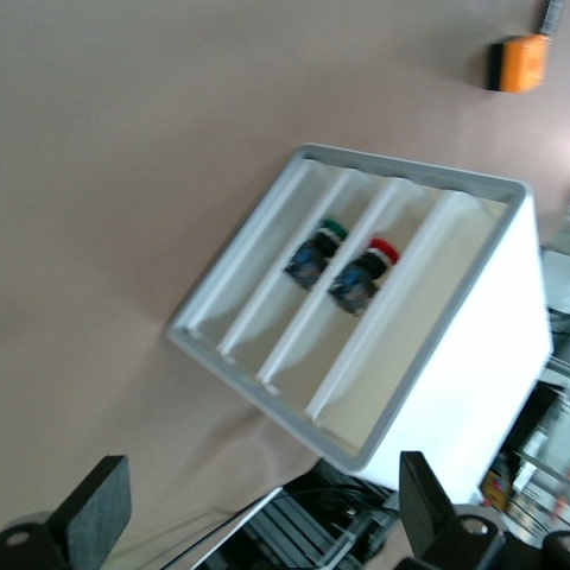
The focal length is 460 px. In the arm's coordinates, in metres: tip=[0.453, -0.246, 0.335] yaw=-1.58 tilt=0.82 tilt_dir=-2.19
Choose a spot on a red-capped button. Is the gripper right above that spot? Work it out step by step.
Red-capped button: at (369, 265)
Spot straight below the gripper: (15, 218)
Error right in the image ≈ 0.263 m
Error up in the image ≈ -0.075 m
Image right, in the arm's axes = (cos(yaw), sin(yaw)) = (cos(-1.58), sin(-1.58)) = (-0.009, -1.000)
Image up, in the arm's axes = (-sin(yaw), cos(yaw)) = (1.000, -0.009)
Move = error right * image right + error up * image up = 0.263 * (-0.009, -1.000) + (-0.075) * (1.000, -0.009) = (-0.077, -0.262) m
Target = tip + move = (0.453, -0.246) + (-0.077, -0.262) = (0.376, -0.508) m
Distance to move = sqrt((-0.077)^2 + (-0.262)^2) = 0.273 m
Lined up (within 0.02 m)? 0.273 >= 0.02, so no
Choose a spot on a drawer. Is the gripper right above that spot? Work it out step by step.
Drawer: at (358, 303)
Spot straight below the gripper: (15, 218)
Error right in the image ≈ 0.238 m
Error up in the image ≈ -0.105 m
Image right, in the arm's axes = (cos(yaw), sin(yaw)) = (cos(-1.58), sin(-1.58)) = (-0.009, -1.000)
Image up, in the arm's axes = (-sin(yaw), cos(yaw)) = (1.000, -0.009)
Move = error right * image right + error up * image up = 0.238 * (-0.009, -1.000) + (-0.105) * (1.000, -0.009) = (-0.107, -0.237) m
Target = tip + move = (0.453, -0.246) + (-0.107, -0.237) = (0.346, -0.483) m
Distance to move = sqrt((-0.107)^2 + (-0.237)^2) = 0.260 m
Lined up (within 0.02 m)? 0.260 >= 0.02, so no
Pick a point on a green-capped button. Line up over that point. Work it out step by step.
Green-capped button: at (317, 246)
Spot straight below the gripper: (15, 218)
Error right in the image ≈ 0.253 m
Error up in the image ≈ -0.072 m
Image right, in the arm's axes = (cos(yaw), sin(yaw)) = (cos(-1.58), sin(-1.58)) = (-0.009, -1.000)
Image up, in the arm's axes = (-sin(yaw), cos(yaw)) = (1.000, -0.009)
Move = error right * image right + error up * image up = 0.253 * (-0.009, -1.000) + (-0.072) * (1.000, -0.009) = (-0.074, -0.252) m
Target = tip + move = (0.453, -0.246) + (-0.074, -0.252) = (0.379, -0.498) m
Distance to move = sqrt((-0.074)^2 + (-0.252)^2) = 0.263 m
Lined up already (within 0.02 m)? 0.263 >= 0.02, so no
